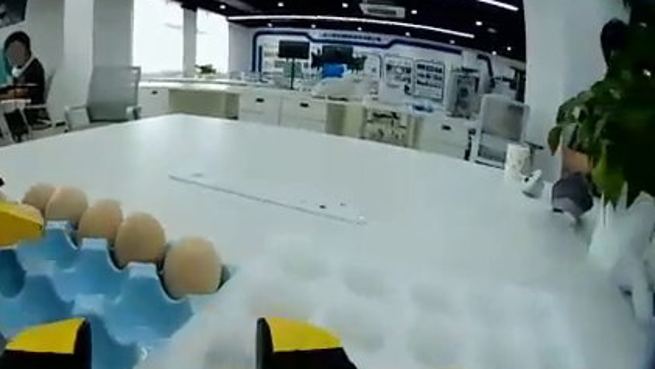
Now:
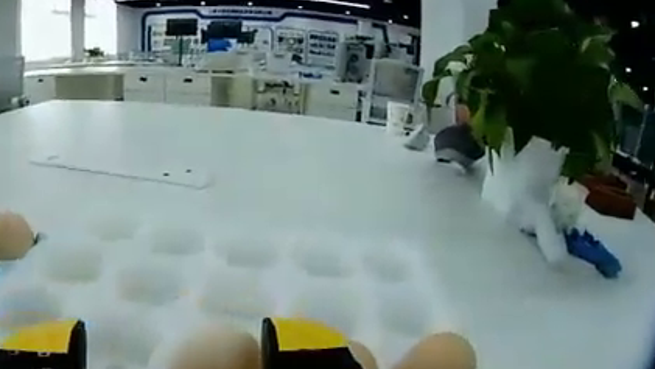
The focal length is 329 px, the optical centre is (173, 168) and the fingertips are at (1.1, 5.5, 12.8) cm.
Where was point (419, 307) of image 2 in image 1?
[560, 357]
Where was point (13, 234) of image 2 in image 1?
[203, 264]
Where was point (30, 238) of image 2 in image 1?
[219, 271]
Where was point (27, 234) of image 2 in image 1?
[217, 265]
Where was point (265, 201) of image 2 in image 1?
[418, 243]
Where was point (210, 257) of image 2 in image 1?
[404, 302]
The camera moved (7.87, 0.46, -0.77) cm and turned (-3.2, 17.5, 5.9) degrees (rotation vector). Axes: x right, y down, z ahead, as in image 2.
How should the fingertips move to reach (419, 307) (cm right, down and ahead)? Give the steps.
Same point in image 1: (560, 357)
Lens distortion: too large to triangulate
Estimated depth ≈ 15.0 cm
Right of the camera ≈ 15.5 cm
Down from the camera ≈ 8.7 cm
Offset = (right, down, depth) - fingertips = (15.5, 8.7, 15.0) - (1.1, 5.5, 12.8) = (14.4, 3.2, 2.2) cm
Between the fingers? no
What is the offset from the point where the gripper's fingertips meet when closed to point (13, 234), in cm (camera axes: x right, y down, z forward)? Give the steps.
Same point in image 1: (203, 264)
Lens distortion: too large to triangulate
Estimated depth ≈ 21.7 cm
Right of the camera ≈ -11.7 cm
Down from the camera ≈ 4.8 cm
Offset = (right, down, depth) - fingertips = (-11.7, 4.8, 21.7) - (1.1, 5.5, 12.8) = (-12.8, -0.7, 8.9) cm
Between the fingers? no
